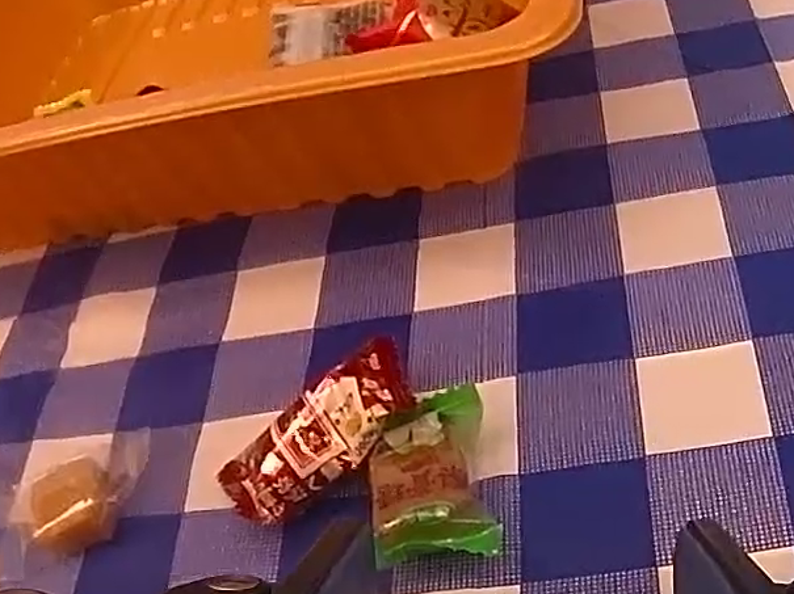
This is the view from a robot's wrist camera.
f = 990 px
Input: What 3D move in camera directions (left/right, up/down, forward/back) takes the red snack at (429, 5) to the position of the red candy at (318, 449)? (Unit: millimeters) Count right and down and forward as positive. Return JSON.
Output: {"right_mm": -16, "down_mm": 125, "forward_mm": -82}
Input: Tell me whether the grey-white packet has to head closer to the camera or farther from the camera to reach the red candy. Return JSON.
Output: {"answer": "closer"}
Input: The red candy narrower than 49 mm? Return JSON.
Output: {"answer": true}
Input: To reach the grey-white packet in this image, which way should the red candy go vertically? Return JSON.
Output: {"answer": "up"}
